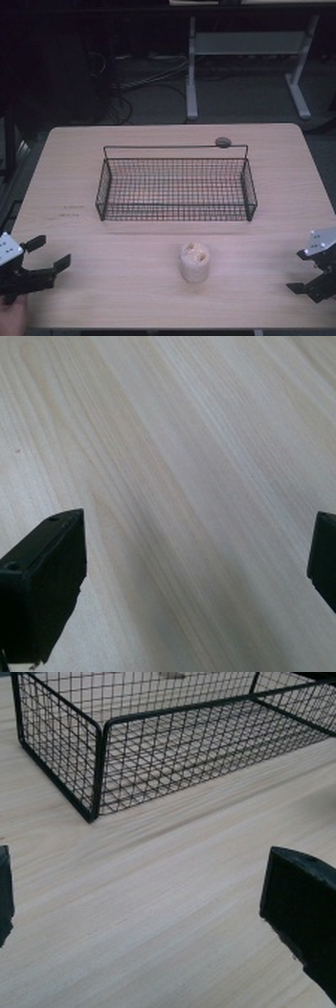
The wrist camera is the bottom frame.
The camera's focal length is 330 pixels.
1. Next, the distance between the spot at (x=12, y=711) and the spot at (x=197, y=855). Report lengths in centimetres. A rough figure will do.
30cm
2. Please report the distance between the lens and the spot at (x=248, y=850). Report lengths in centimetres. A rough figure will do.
26cm
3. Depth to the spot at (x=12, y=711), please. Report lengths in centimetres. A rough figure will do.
37cm
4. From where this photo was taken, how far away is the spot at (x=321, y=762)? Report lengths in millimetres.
396mm
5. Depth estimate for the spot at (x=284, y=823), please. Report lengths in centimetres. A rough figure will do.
30cm
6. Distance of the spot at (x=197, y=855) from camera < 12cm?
no
